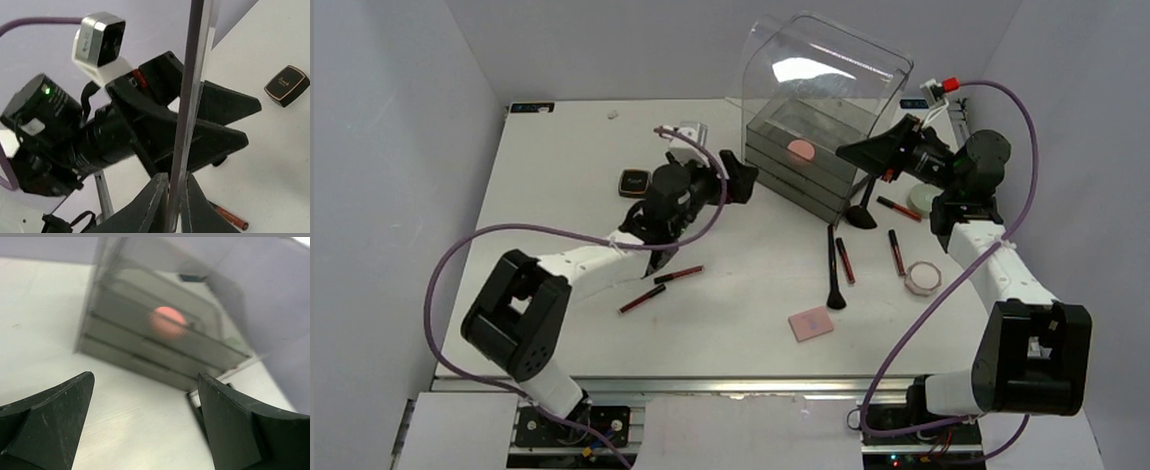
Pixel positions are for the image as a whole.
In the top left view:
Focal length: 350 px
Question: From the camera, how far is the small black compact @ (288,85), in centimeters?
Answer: Close to 58.2 cm.

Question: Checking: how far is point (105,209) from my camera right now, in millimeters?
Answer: Somewhere near 800 mm.

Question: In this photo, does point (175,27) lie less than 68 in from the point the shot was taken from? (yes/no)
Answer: yes

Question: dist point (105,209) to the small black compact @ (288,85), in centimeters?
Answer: Around 48.4 cm.

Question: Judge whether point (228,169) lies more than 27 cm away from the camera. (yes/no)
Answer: yes

